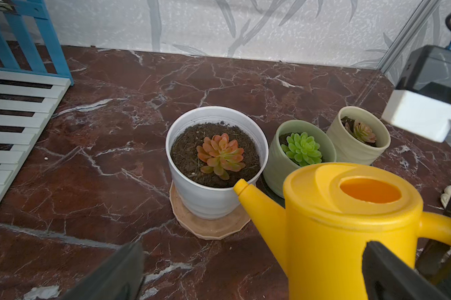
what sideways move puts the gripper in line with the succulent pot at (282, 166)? right by 0.049 metres
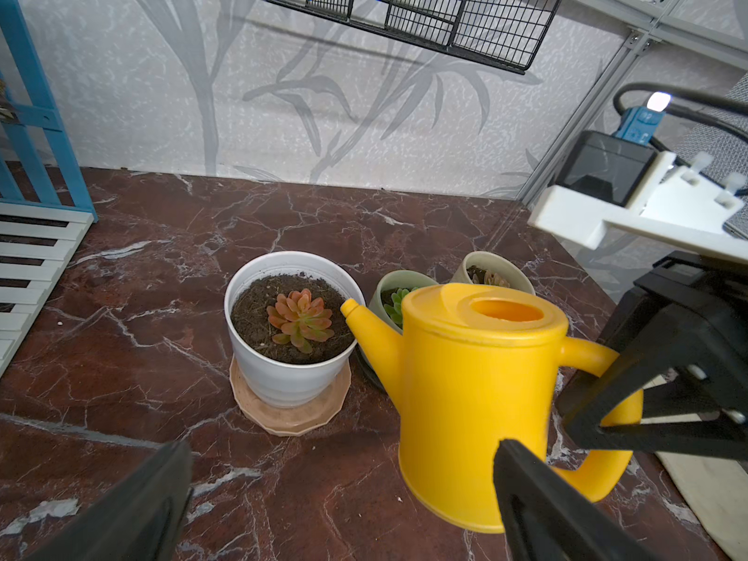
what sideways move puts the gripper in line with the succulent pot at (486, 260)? right by 0.218 metres
